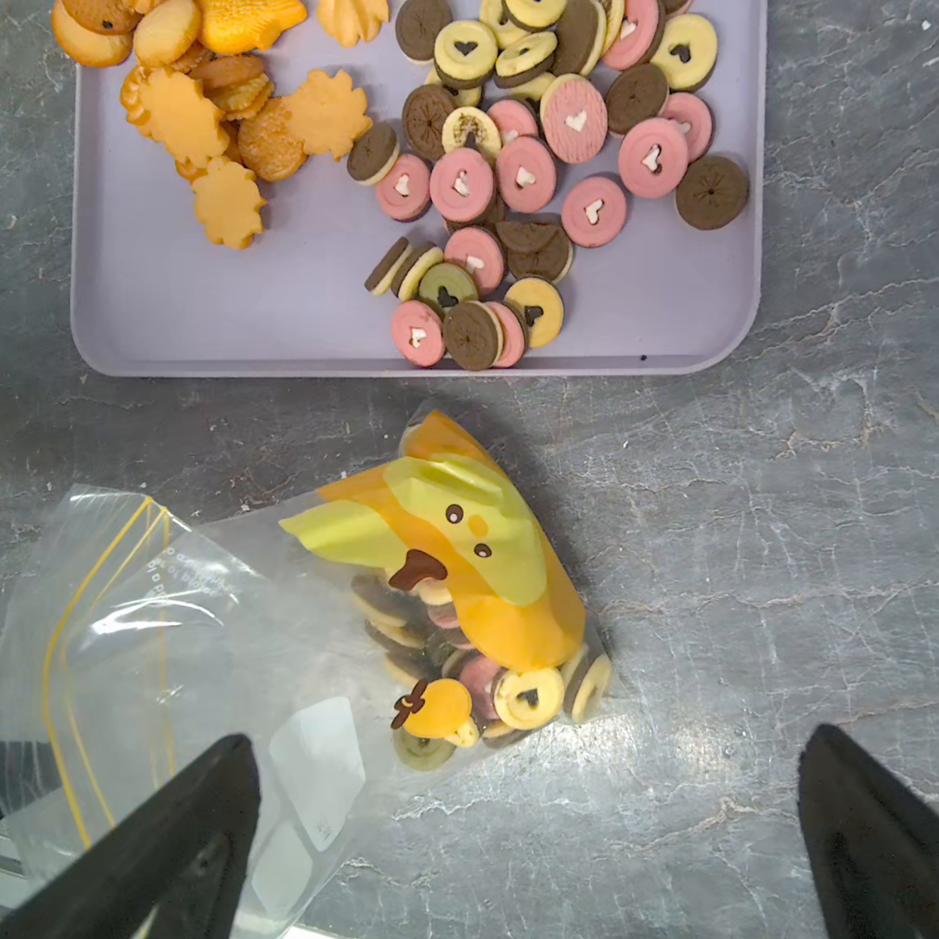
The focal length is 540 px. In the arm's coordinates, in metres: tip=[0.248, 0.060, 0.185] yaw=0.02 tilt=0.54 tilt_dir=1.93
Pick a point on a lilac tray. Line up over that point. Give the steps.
Lilac tray: at (180, 308)
Going straight down, the gripper lands at: (593, 596)
Offset right in the picture ≈ -0.242 m
Offset up in the picture ≈ 0.147 m
Picture right, in the arm's axes = (cos(yaw), sin(yaw)) = (cos(0.02), sin(0.02)) = (1.000, 0.020)
Picture up, in the arm's axes = (-sin(yaw), cos(yaw)) = (-0.020, 1.000)
Move = offset right · picture right + offset up · picture up = -0.242 · (1.000, 0.020) + 0.147 · (-0.020, 1.000) = (-0.245, 0.142) m
Goal = tip + move = (0.248, 0.060) + (-0.245, 0.142) = (0.003, 0.202) m
Length of the move = √((-0.245)² + 0.142²) = 0.283 m
Already lined up (within 0.02 m)? 0.283 ≥ 0.02, so no
